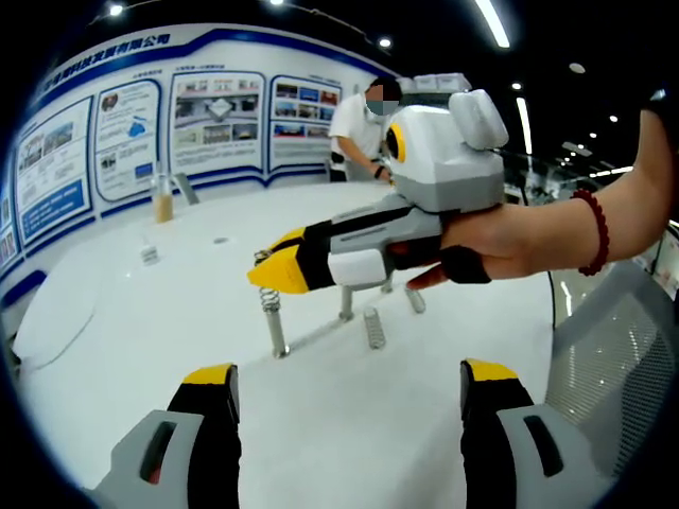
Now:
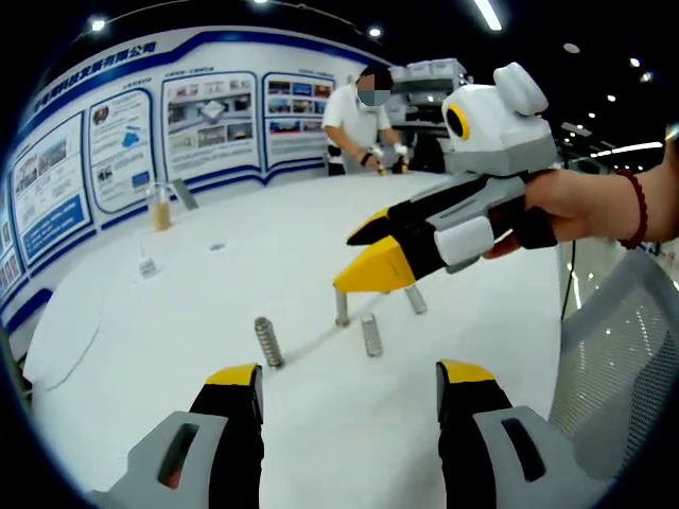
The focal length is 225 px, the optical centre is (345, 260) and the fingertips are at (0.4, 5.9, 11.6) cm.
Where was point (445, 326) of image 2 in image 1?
[442, 324]
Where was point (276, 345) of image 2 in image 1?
[281, 333]
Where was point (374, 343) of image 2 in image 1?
[376, 336]
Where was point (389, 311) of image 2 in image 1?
[391, 308]
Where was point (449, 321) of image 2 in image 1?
[446, 321]
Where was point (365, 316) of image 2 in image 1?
[368, 311]
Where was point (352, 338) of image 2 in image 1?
[355, 331]
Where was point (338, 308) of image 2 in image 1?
[343, 302]
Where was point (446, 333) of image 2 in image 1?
[444, 331]
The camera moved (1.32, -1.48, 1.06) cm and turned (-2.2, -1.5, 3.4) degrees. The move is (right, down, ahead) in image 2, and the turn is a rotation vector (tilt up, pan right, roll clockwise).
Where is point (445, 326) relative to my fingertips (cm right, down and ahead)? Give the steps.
Same point in image 1: (442, 324)
Lens distortion: small
Corrected for the turn = (442, 324) rotated by (2.2, 1.5, -3.4) degrees = (451, 309)
Shift in y = 309 - 326 = -17 px
Pixels from centre = 309 - 260 = 49 px
Depth = (focal length * move down - pixels from centre * move ahead) / shift = (225 * (-1.48) - 49 * 1.06) / (-17) = (-333 - 51.94) / (-17) = -384.94 / (-17) = 22.6 cm
Right of the camera ~ 11.1 cm
Down from the camera ~ 7.4 cm
Offset = (right, down, depth) - fingertips = (11.1, 7.4, 22.6) - (0.4, 5.9, 11.6) = (10.7, 1.5, 11.0) cm
Would the fingertips close on that exact spot? no
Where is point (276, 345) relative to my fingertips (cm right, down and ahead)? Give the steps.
Same point in image 1: (281, 333)
Lens distortion: too large to triangulate
Depth by eye ~ 18.2 cm
Right of the camera ~ -6.1 cm
Down from the camera ~ 7.5 cm
Offset = (right, down, depth) - fingertips = (-6.1, 7.5, 18.2) - (0.4, 5.9, 11.6) = (-6.5, 1.6, 6.6) cm
Would the fingertips close on that exact spot? no
